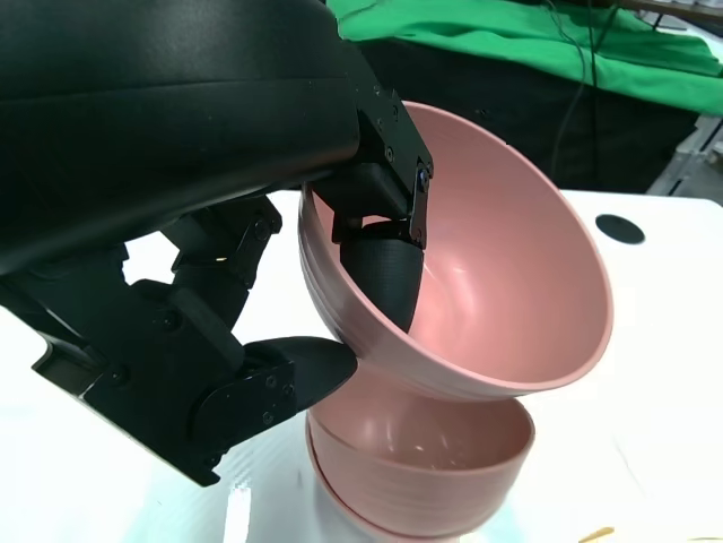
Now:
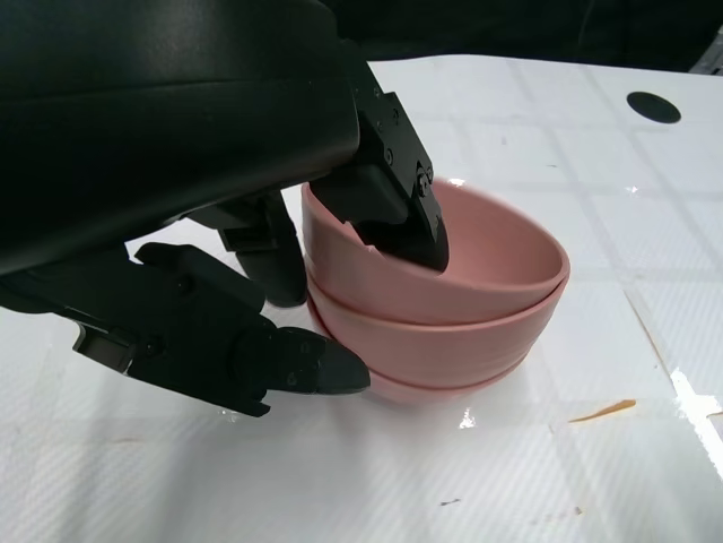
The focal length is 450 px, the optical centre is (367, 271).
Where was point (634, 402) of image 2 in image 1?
[612, 529]
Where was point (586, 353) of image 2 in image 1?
[566, 478]
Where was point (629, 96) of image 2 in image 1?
[598, 218]
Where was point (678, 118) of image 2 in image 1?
[642, 239]
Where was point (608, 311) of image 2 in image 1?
[585, 434]
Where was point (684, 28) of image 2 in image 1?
[646, 147]
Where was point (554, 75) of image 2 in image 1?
hidden
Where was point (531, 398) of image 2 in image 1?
[515, 527]
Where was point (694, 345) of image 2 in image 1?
[667, 468]
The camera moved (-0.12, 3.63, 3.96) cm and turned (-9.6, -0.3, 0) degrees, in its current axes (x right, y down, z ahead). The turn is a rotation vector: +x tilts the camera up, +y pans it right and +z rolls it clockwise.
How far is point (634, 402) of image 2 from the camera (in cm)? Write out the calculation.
Match in image 1: (612, 529)
Lens distortion: small
Corrected for the turn = (612, 529) rotated by (9.6, 0.3, 0) degrees = (596, 437)
Disparity in x = 596 - 634 = -38 px
Pixels from centre = 596 - 367 = 229 px
Depth = (focal length · move right - pixels from centre · move ahead) / disparity = (450 · (-0.12) - 229 · 3.96) / (-38) = (-54 - 906.84) / (-38) = -960.84 / (-38) = 25.3 cm
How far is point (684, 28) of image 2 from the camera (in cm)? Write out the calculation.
Match in image 1: (646, 147)
Lens distortion: small
Corrected for the turn = (646, 147) rotated by (9.6, 0.3, 0) degrees = (667, 61)
Disparity in y = 61 - 28 = 33 px
Pixels from centre = 61 - 271 = -210 px
Depth = (focal length · move down - pixels from centre · move ahead) / disparity = (450 · 3.63 - (-210) · 3.96) / 33 = (1633.5 - (-831.6)) / 33 = 2465.1 / 33 = 74.7 cm
